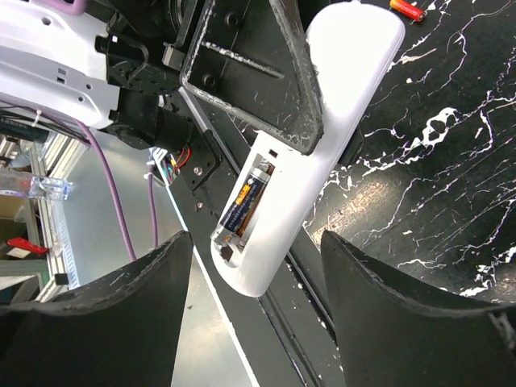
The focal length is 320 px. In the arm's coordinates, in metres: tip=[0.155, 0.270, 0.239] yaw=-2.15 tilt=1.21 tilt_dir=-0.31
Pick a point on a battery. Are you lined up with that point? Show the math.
Battery: at (256, 179)
Going straight down, the gripper lands at: (257, 238)
Error right in the image ≈ 0.002 m
Error up in the image ≈ 0.028 m
Image right, in the arm's axes = (cos(yaw), sin(yaw)) = (cos(-2.15), sin(-2.15)) = (-0.547, -0.837)
Image up, in the arm's axes = (-sin(yaw), cos(yaw)) = (0.837, -0.547)
Move = error right · image right + error up · image up = 0.002 · (-0.547, -0.837) + 0.028 · (0.837, -0.547) = (0.022, -0.017) m
Goal = tip + move = (0.155, 0.270) + (0.022, -0.017) = (0.177, 0.253) m
Length of the move = √(0.022² + (-0.017)²) = 0.028 m
Lined up (within 0.02 m)? 0.028 ≥ 0.02, so no
